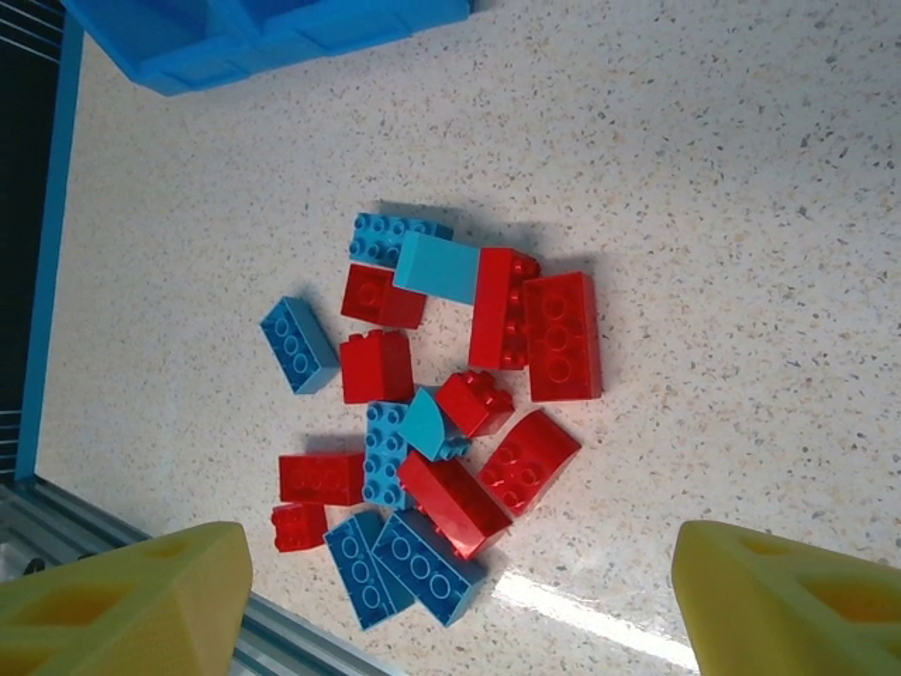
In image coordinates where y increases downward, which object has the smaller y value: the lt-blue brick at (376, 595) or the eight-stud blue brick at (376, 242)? the eight-stud blue brick
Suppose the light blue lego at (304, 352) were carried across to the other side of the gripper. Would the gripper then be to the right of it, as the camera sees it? no
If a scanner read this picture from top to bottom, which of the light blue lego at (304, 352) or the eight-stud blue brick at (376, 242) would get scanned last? the light blue lego
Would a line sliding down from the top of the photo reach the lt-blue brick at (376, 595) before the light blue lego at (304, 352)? no
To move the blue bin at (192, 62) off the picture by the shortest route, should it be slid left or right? left
